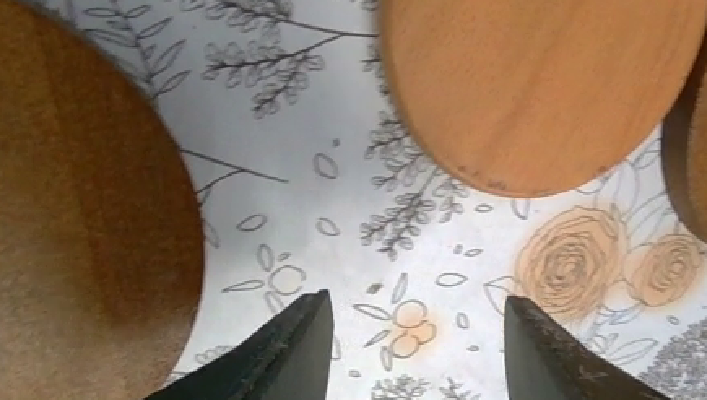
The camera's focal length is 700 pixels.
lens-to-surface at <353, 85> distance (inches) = 6.1
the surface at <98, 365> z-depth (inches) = 5.8
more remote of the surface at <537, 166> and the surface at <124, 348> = surface at <537, 166>
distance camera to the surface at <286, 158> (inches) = 6.2
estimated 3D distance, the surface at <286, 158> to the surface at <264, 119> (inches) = 0.4
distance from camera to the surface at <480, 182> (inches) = 6.6
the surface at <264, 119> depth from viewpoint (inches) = 6.0
